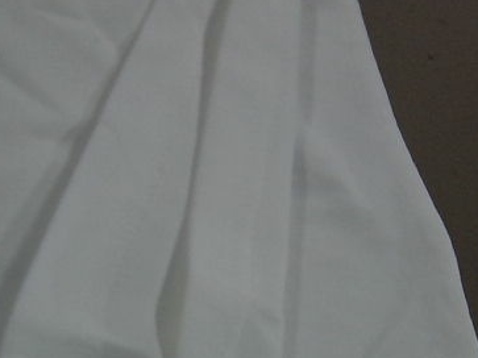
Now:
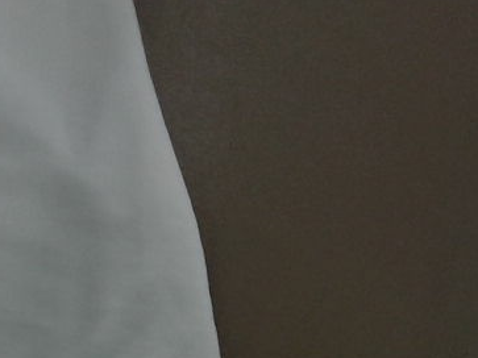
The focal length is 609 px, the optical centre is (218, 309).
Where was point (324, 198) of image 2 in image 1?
out of view
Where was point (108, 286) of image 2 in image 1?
[394, 291]
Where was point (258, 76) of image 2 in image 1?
[469, 113]
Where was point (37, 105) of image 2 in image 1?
[328, 156]
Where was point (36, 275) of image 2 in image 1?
[347, 287]
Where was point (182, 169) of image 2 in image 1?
[426, 194]
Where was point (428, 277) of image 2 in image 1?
out of view
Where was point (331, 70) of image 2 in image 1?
out of view
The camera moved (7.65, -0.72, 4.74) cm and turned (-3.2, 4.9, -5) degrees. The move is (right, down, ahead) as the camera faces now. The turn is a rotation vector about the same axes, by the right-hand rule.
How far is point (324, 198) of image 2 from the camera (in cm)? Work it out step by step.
Same point in image 1: out of view, so can't triangulate
Depth by eye ~ 22.2 cm
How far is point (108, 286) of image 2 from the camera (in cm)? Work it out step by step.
Same point in image 1: (394, 291)
Lens distortion: small
Without the rotation = (394, 291) rotated by (3.2, -4.9, 5) degrees = (342, 271)
Parallax in x = 342 - 108 = 234 px
Pixels from centre = 342 - 218 = 124 px
Depth = (focal length * move right - pixels from centre * move ahead) / parallax = (609 * 7.65 - 124 * 4.74) / 234 = (4658.85 - 587.76) / 234 = 4071.09 / 234 = 17.4 cm
